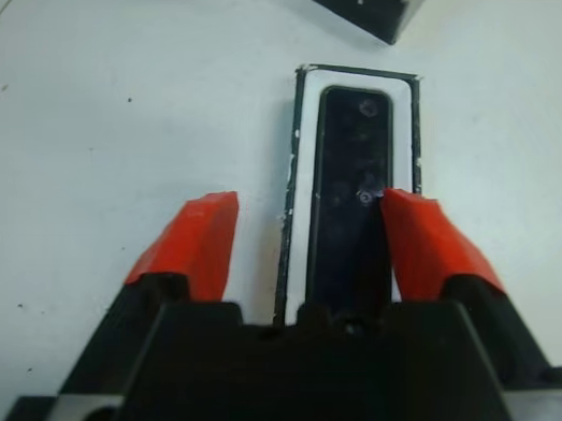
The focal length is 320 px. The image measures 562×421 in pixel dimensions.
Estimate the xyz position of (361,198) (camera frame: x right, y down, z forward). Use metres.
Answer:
(0.029, -0.004, 0.112)

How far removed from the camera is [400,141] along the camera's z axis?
117 mm

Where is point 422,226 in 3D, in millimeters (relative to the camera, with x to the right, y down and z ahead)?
(40, 4, 87)

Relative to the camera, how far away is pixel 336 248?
10.8 cm

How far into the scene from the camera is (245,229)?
0.430ft

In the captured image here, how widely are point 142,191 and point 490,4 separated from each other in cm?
18.9

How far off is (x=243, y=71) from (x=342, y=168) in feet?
0.234

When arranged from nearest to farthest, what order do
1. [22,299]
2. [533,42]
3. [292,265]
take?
[292,265]
[22,299]
[533,42]

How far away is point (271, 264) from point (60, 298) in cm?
8.0

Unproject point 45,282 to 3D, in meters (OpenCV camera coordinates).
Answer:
(-0.089, 0.028, 0.128)

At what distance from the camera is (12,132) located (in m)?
0.146

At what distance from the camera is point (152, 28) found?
0.160 m

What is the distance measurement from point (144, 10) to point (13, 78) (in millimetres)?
66

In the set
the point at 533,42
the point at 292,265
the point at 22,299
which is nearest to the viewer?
the point at 292,265

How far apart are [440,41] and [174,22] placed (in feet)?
0.415

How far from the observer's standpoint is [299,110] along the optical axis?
0.121 metres

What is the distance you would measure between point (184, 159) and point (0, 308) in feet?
0.290

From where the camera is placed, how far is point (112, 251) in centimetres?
13.1

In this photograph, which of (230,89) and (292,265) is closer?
(292,265)

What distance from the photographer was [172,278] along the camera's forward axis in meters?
0.076

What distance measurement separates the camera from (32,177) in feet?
0.461

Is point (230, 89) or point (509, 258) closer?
point (509, 258)

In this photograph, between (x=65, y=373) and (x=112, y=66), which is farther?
(x=112, y=66)
